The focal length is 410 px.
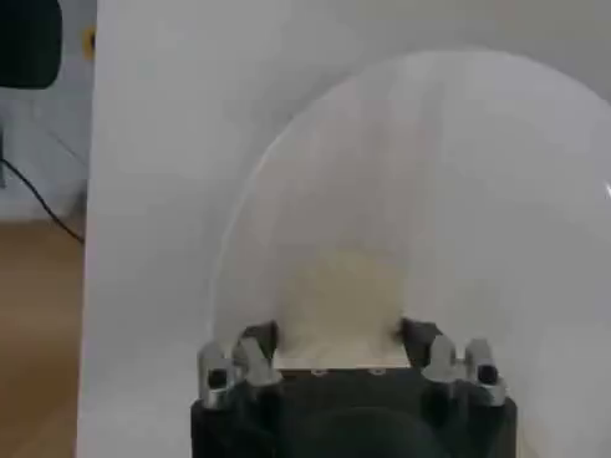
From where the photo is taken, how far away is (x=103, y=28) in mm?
236

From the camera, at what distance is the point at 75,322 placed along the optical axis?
3.147 feet

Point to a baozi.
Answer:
(341,293)

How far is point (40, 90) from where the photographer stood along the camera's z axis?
0.695 m

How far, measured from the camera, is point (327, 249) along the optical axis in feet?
0.774

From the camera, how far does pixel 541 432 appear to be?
0.826 feet

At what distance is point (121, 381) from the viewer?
0.750ft

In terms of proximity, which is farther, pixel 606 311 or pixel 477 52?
pixel 606 311

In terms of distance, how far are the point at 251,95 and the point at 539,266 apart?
8.33 inches

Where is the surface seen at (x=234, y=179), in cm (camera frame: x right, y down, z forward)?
(-4.2, -2.9, 24.1)

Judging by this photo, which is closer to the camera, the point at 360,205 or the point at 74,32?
the point at 360,205

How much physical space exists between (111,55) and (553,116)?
26.7cm

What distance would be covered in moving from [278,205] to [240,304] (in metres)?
0.057

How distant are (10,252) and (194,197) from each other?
37.27 inches

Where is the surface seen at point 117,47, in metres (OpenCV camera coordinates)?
(-0.108, -0.104, 0.237)

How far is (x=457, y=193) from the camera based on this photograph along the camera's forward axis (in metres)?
0.249

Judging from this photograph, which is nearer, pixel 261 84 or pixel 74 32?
pixel 261 84

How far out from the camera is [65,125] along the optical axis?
70.7 centimetres
